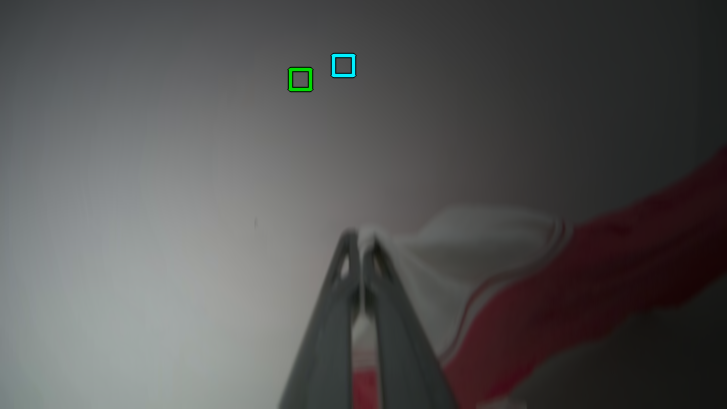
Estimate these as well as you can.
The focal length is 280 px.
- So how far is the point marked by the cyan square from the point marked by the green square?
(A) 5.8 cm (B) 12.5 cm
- (A) 5.8 cm
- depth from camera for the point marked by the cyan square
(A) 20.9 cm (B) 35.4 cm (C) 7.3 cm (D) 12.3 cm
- (B) 35.4 cm
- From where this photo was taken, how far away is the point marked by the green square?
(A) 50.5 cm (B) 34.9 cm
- (B) 34.9 cm
